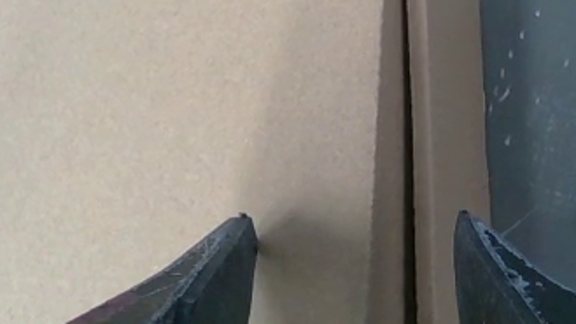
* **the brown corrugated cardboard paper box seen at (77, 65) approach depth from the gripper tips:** 5.3 centimetres
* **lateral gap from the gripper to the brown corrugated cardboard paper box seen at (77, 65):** 7.5 centimetres to the left
